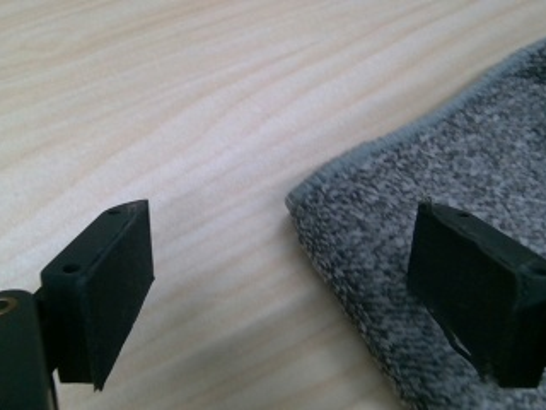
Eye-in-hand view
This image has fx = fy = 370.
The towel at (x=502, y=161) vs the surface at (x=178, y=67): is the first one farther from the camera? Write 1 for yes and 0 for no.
0
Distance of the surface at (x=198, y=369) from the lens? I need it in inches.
4.4 inches.
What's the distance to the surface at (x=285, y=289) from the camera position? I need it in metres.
0.125 metres.
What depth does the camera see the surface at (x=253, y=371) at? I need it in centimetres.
11.4 centimetres.
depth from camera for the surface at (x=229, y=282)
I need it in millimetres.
123 millimetres.
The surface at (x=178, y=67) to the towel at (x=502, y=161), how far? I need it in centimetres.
12.8 centimetres.
